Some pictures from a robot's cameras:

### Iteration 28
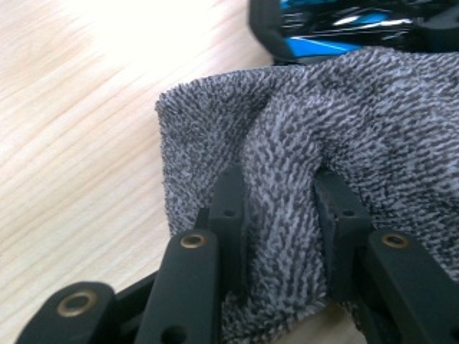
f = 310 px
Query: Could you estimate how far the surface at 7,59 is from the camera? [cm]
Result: 18.7 cm.

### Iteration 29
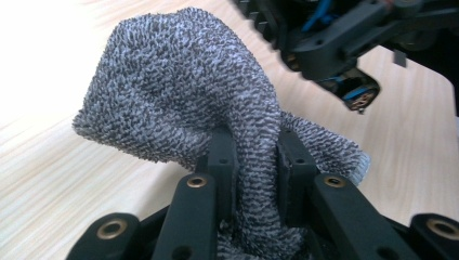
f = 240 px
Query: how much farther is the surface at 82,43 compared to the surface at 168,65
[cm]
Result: 17.2 cm.
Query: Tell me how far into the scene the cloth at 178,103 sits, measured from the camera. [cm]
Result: 9.4 cm.
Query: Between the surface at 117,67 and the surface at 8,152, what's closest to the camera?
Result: The surface at 117,67.

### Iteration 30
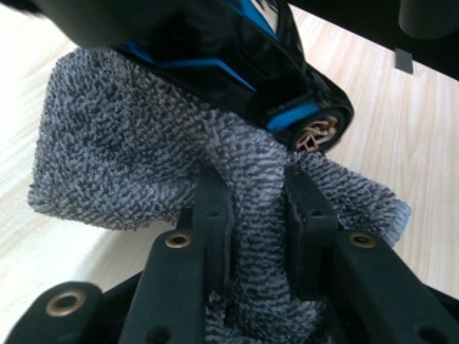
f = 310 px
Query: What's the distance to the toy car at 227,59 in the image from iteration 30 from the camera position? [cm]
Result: 7.8 cm.
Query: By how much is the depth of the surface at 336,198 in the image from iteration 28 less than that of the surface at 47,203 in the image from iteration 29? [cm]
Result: 9.0 cm.
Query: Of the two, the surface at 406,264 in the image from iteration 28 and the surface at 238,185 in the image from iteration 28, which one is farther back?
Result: The surface at 238,185 in the image from iteration 28.
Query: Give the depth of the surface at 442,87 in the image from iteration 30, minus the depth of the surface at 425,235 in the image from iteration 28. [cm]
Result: 28.5 cm.
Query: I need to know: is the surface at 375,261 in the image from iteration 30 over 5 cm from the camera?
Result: Yep.
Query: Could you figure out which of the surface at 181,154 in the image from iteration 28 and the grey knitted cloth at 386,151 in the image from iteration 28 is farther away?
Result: The surface at 181,154 in the image from iteration 28.
